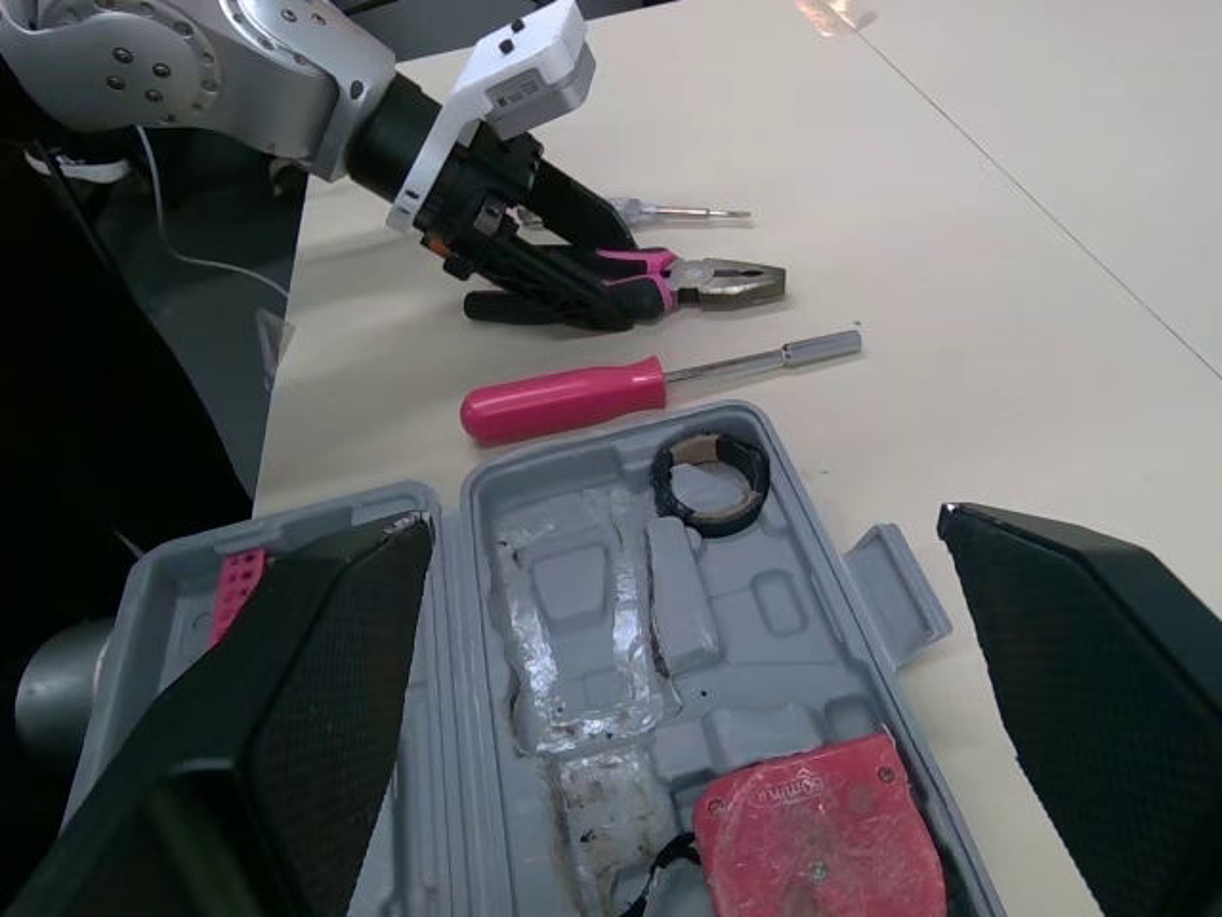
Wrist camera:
teleop here, will the black tape roll fit between the pads at 59 mm open? Yes or no?
yes
Please tell me the depth of the black tape roll as seen from the camera. Give it in millimeters. A rough figure will do.
Roughly 292 mm from the viewpoint.
